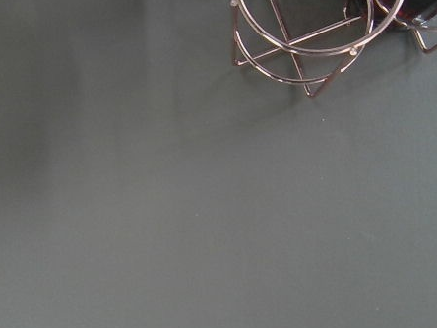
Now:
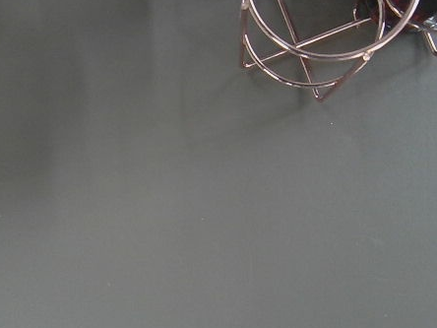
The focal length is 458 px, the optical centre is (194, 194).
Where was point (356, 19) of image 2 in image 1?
[347, 17]
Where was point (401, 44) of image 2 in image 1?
[391, 42]
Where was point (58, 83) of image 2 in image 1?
[54, 81]
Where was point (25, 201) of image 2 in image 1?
[21, 198]
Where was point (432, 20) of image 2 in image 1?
[421, 17]
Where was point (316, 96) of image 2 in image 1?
[308, 92]
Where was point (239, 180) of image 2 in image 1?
[233, 176]
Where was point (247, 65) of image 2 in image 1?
[239, 63]
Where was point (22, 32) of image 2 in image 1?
[18, 30]
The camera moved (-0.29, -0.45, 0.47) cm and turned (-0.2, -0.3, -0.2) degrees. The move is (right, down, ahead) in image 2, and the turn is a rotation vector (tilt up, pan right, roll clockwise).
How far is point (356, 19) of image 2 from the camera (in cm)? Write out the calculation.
In image 1: (347, 17)
Lens distortion: small
Without the rotation = (347, 17) rotated by (0.2, 0.3, 0.2) degrees = (351, 15)
Shift in x = 351 - 356 = -5 px, too small to triangulate
Depth ≈ 33.9 cm
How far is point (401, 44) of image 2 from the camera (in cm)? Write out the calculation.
In image 1: (391, 42)
Lens distortion: small
Without the rotation = (391, 42) rotated by (0.2, 0.3, 0.2) degrees = (395, 41)
Shift in x = 395 - 401 = -6 px, too small to triangulate
Depth ≈ 33.8 cm
